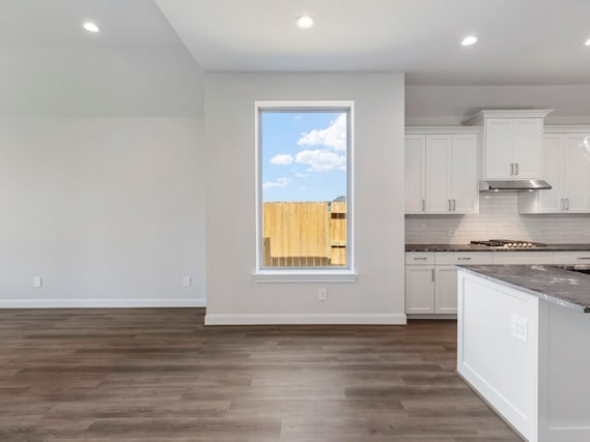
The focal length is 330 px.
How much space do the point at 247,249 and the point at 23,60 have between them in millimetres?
3418

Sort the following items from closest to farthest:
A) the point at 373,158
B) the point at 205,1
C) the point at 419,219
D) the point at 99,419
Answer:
the point at 99,419 < the point at 205,1 < the point at 373,158 < the point at 419,219

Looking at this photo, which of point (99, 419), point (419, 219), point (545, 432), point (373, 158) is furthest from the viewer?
point (419, 219)

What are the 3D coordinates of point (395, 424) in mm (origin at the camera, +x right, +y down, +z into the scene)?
(613, 1242, 1980)

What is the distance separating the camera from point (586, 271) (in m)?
2.36

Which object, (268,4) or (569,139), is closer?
(268,4)

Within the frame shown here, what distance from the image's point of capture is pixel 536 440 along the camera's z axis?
1732 mm

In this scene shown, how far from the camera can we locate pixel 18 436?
77.9 inches

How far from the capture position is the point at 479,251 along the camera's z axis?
3.86m

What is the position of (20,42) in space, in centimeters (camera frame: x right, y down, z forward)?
(-300, -195, 368)

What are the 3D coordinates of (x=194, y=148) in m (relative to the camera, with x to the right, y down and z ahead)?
(-1.41, -1.02, 4.67)

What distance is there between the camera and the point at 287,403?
2.24m

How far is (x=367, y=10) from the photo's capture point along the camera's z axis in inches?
103

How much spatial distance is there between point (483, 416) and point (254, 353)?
186 cm

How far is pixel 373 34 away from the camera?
9.72ft

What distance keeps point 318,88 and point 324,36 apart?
78cm

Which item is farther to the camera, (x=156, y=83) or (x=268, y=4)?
(x=156, y=83)

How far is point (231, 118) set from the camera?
3.79m

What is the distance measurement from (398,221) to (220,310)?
2313 mm

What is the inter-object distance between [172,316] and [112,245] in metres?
1.40

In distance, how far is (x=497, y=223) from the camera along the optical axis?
447 cm

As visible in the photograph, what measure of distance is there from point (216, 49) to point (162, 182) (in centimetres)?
215

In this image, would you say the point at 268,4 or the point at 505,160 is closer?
the point at 268,4
